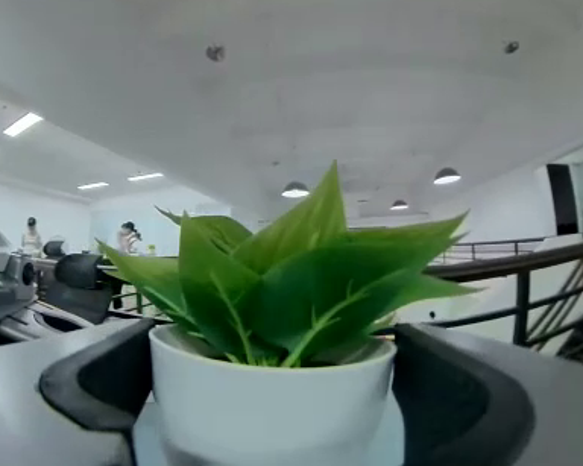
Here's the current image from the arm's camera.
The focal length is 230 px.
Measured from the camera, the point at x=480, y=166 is 4.25 meters away.
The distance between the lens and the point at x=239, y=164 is 5.21 meters.
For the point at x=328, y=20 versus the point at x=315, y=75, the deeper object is the point at x=315, y=75.
